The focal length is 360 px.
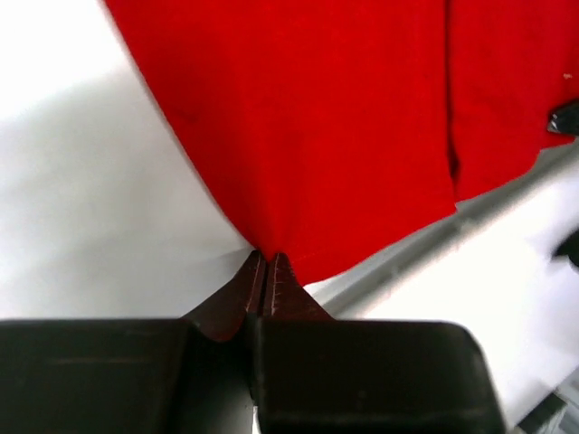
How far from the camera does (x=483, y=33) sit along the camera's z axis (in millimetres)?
157

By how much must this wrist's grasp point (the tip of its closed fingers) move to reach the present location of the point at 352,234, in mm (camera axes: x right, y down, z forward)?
(38, -10, 16)

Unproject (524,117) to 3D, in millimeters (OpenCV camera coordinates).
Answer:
(133, -56, 193)

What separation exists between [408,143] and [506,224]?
138 millimetres

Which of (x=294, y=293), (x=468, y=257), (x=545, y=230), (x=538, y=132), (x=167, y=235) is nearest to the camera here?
(x=294, y=293)

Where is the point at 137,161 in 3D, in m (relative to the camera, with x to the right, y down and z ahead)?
(-0.045, -0.018, 0.109)

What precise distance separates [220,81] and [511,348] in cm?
10.4

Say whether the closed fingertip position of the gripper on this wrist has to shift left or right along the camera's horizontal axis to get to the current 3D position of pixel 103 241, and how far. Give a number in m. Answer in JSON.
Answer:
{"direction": "left", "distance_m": 0.054}

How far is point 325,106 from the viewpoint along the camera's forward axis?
133 millimetres

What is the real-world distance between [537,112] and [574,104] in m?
0.021

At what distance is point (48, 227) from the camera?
107mm

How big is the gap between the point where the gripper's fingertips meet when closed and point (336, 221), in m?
0.034

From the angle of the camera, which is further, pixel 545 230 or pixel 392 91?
pixel 545 230

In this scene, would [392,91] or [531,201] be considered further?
[531,201]

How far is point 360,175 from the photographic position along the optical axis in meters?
0.154

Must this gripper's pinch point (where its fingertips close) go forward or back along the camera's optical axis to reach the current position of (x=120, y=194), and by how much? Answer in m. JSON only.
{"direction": "back", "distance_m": 0.038}

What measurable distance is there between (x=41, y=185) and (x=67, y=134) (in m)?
0.017

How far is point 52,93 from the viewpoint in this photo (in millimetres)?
93

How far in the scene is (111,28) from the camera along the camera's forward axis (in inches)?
3.63

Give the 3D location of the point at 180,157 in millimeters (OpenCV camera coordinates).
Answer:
(-33, -20, 115)

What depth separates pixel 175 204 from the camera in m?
0.121

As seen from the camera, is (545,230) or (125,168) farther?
(545,230)

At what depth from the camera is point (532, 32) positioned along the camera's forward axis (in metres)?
0.171

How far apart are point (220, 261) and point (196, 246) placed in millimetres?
13

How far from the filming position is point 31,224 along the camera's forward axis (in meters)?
0.105

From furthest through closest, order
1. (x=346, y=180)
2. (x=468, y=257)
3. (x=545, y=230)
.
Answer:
(x=545, y=230) → (x=468, y=257) → (x=346, y=180)

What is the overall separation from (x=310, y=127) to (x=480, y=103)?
0.098 meters
